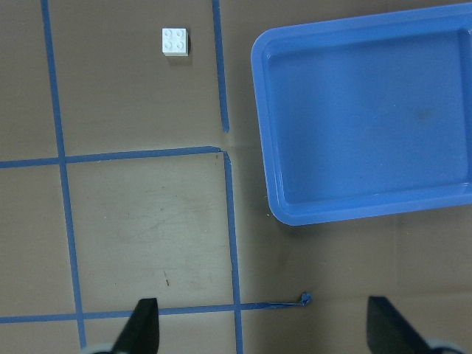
the white block at pixel (174,37) left/right of gripper: left
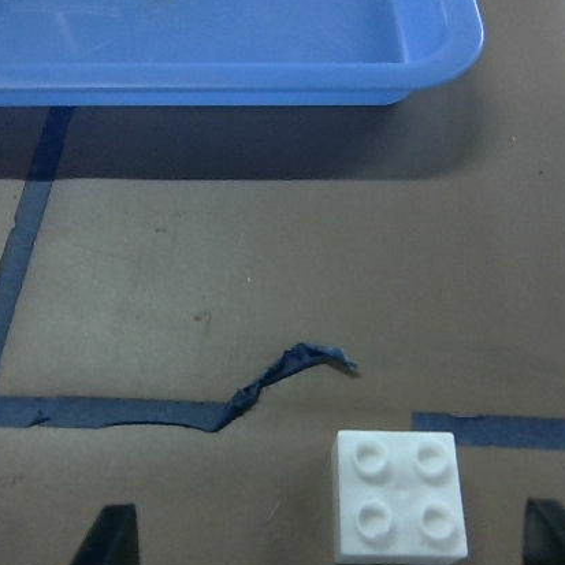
the white block at pixel (397,504) left/right of gripper: right
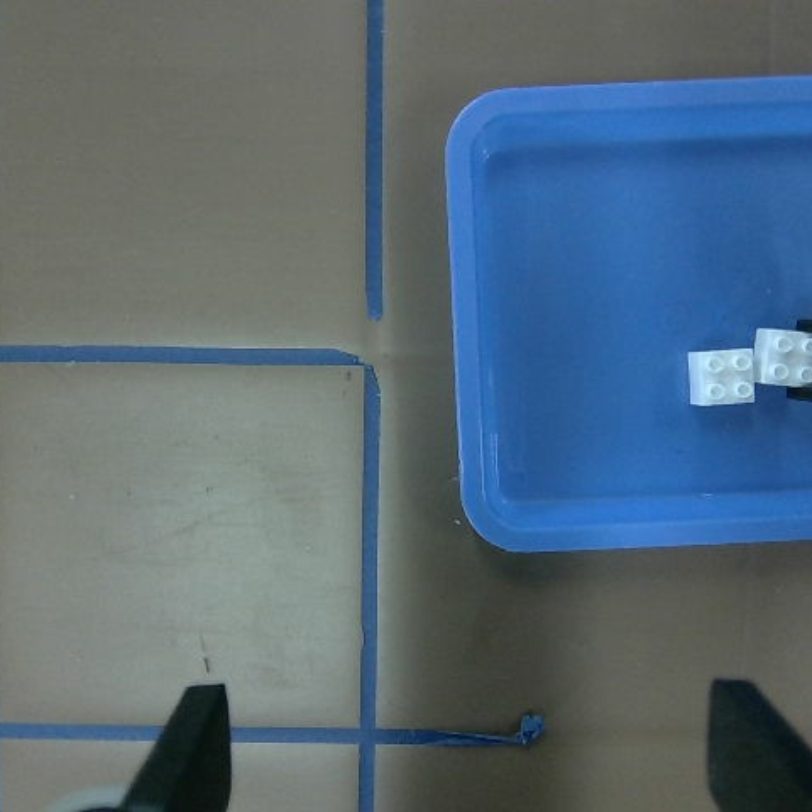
the blue tray at pixel (638,224) left/right of gripper: right
